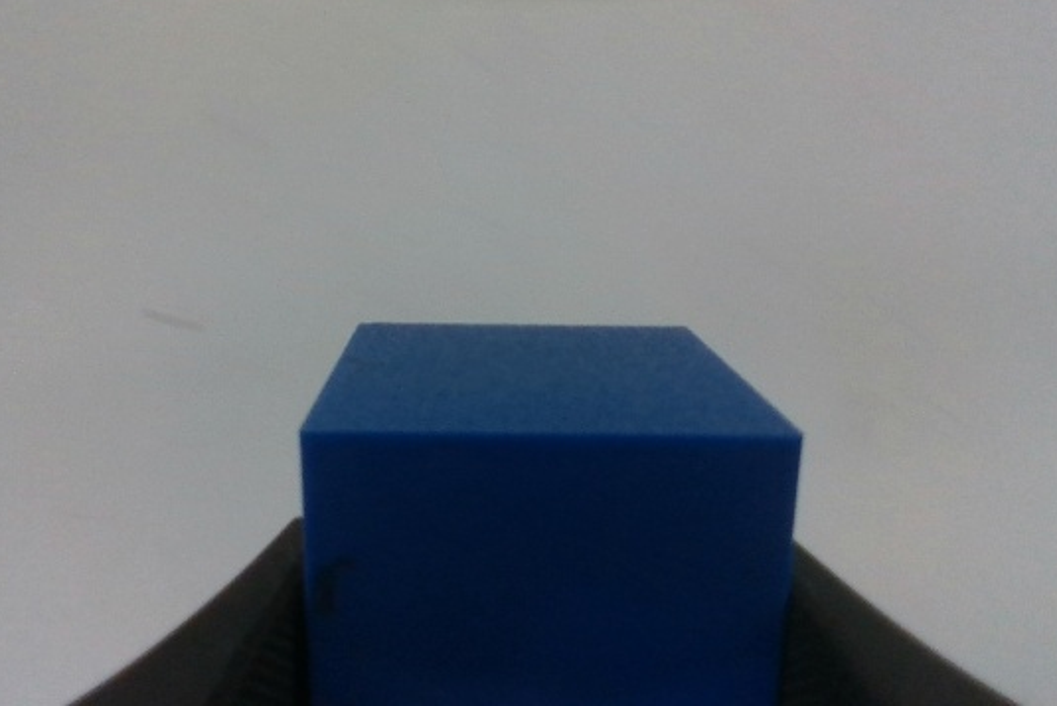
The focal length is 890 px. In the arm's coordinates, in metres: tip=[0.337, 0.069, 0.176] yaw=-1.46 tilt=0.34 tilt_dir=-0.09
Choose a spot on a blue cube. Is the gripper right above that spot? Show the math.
Blue cube: pixel (550, 467)
Where the gripper would land: (524, 595)
Offset right in the image ≈ -0.001 m
Offset up in the image ≈ 0.021 m
Image right, in the arm's axes = (cos(yaw), sin(yaw)) = (cos(-1.46), sin(-1.46)) = (0.111, -0.994)
Image up, in the arm's axes = (-sin(yaw), cos(yaw)) = (0.994, 0.111)
Move = offset right * image right + offset up * image up = -0.001 * (0.111, -0.994) + 0.021 * (0.994, 0.111) = (0.021, 0.003) m
Goal = tip + move = (0.337, 0.069) + (0.021, 0.003) = (0.358, 0.072) m
Length of the move = sqrt(0.021^2 + 0.003^2) = 0.021 m
Lined up (within 0.02 m)? 0.021 >= 0.02, so no
